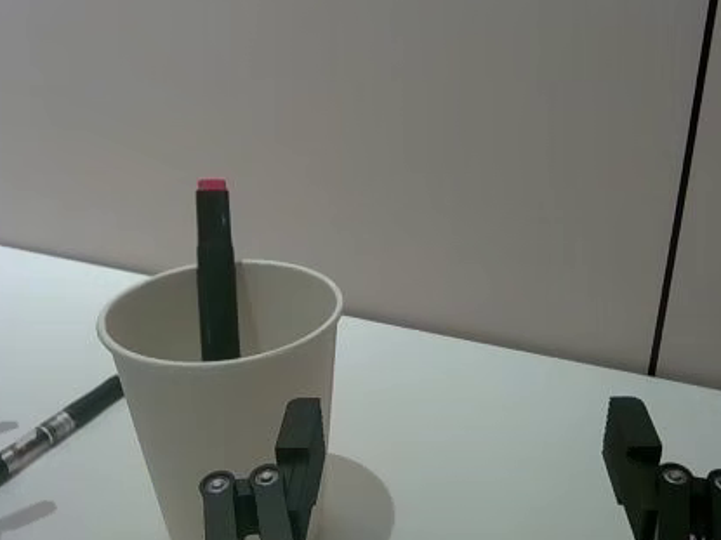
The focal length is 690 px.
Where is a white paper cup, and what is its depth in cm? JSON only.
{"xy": [207, 417], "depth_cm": 22.4}
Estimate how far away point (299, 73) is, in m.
0.443
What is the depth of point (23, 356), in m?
0.438
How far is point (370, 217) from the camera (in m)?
0.466
